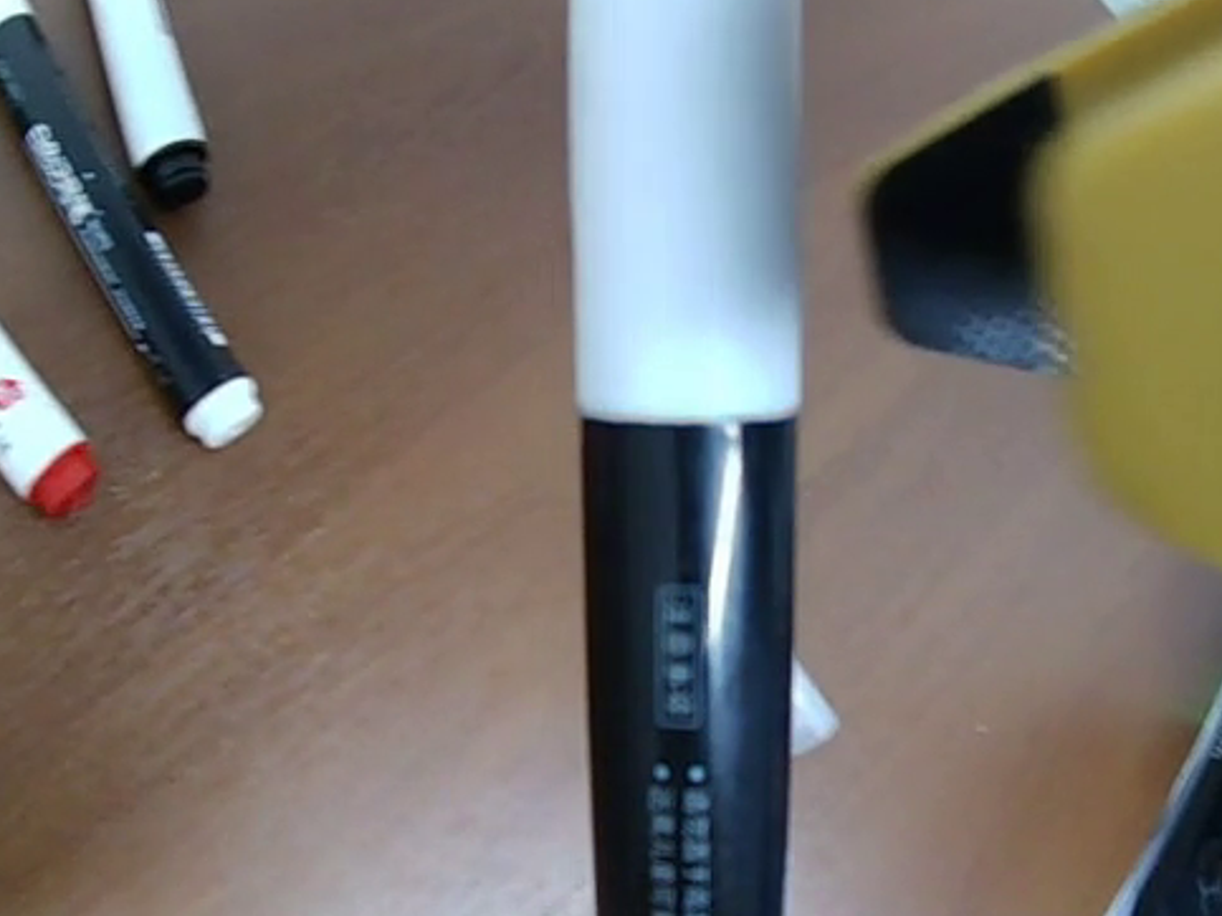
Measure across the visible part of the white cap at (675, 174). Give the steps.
Actual size ≈ 1.4 cm
Opposite edges: (570, 174), (798, 174)
Size in pixels = 798 − 570 = 228 px
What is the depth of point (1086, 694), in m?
0.316
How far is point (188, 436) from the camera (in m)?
0.193
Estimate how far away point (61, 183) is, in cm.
17.5
